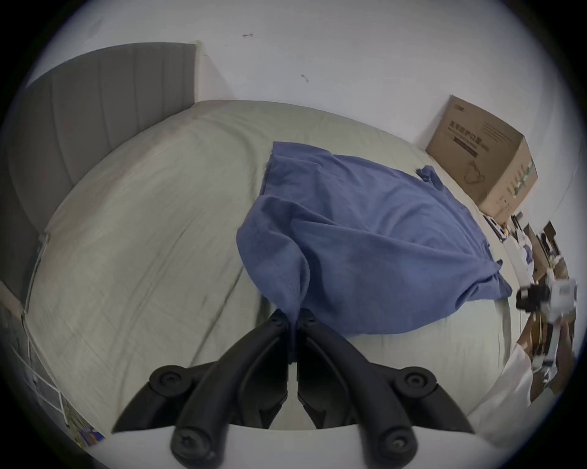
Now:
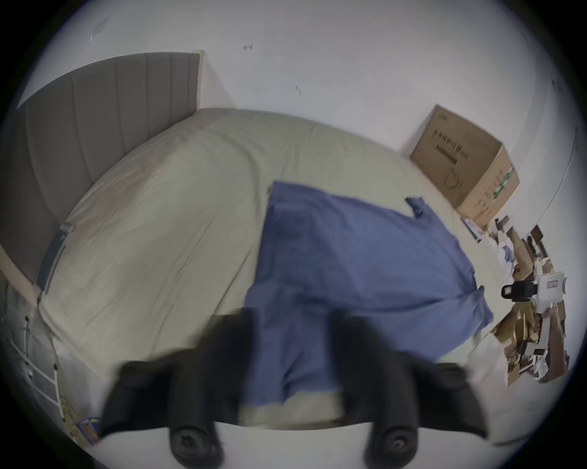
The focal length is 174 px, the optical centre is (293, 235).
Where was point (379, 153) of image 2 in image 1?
[396, 144]
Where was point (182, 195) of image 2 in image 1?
[155, 192]
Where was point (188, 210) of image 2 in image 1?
[158, 213]
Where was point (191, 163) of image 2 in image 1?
[174, 154]
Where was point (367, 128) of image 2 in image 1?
[380, 119]
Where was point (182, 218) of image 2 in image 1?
[149, 223]
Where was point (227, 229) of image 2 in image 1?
[204, 239]
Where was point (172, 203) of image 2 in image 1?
[142, 204]
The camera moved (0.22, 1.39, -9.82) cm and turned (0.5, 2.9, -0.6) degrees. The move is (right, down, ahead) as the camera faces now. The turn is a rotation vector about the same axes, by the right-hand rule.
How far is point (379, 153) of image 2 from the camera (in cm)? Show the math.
In image 1: (396, 144)
Lens distortion: too large to triangulate
Estimated depth ~ 79.9 cm
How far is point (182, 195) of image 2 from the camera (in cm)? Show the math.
In image 1: (155, 192)
Lens distortion: too large to triangulate
Estimated depth ~ 28.5 cm
